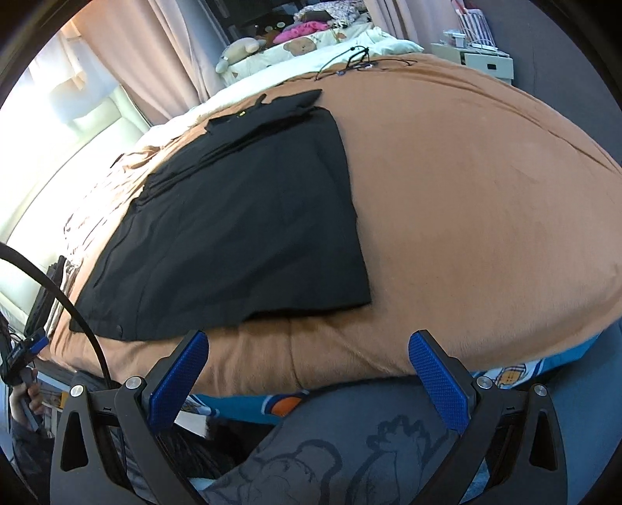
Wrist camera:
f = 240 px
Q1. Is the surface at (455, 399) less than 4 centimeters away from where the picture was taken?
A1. no

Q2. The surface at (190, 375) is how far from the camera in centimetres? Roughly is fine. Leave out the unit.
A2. 9

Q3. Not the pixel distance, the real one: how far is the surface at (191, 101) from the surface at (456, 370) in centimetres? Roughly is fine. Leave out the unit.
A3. 187

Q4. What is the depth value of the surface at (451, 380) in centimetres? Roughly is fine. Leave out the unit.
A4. 7

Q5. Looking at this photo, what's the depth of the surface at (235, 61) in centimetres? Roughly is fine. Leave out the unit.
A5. 120

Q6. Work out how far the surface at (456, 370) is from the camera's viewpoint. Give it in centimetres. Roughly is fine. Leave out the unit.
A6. 7

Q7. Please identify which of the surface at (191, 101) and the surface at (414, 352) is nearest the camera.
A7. surface at (414, 352)

